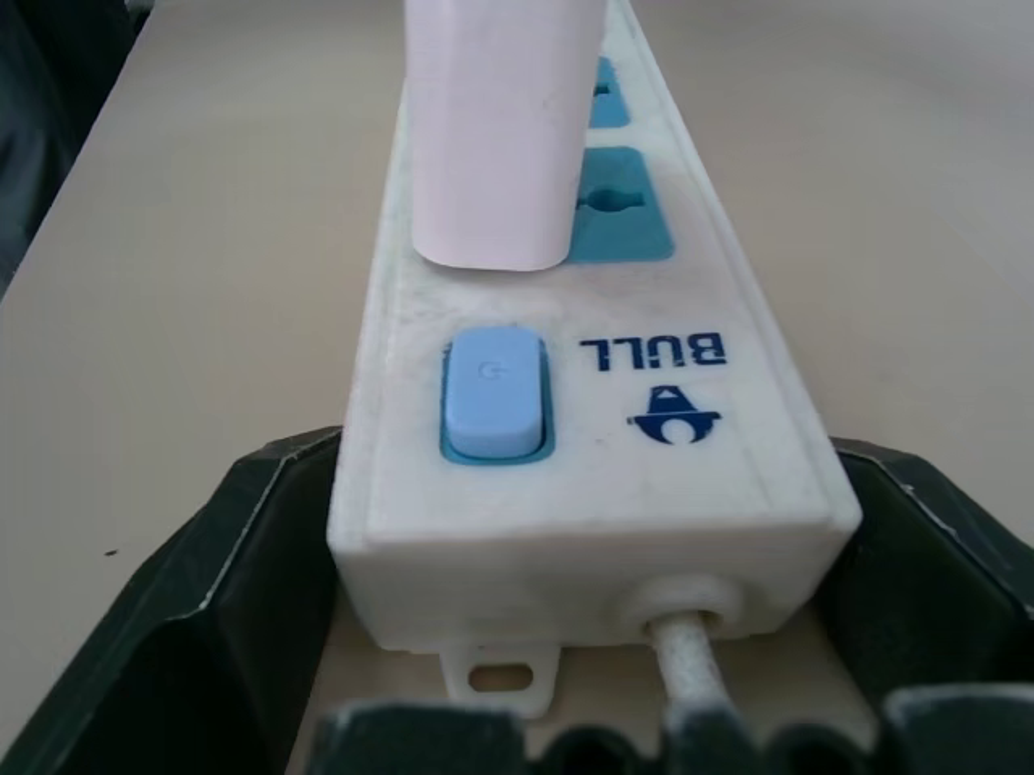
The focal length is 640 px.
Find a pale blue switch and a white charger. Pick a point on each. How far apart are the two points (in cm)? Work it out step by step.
Pale blue switch: pixel (493, 367), depth ≈ 7.4 cm
White charger: pixel (676, 501), depth ≈ 6.5 cm
Gap in the image plane ≈ 2.4 cm
Depth gap = 7.4 - 6.5 = 0.9 cm
Straight-line distance = sqrt(gap in the image plane^2 + depth gap^2) = sqrt(2.4^2 + 0.9^2) = 2.6 cm
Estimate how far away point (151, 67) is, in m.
0.216
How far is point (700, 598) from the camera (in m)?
0.071
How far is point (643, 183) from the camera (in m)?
0.102
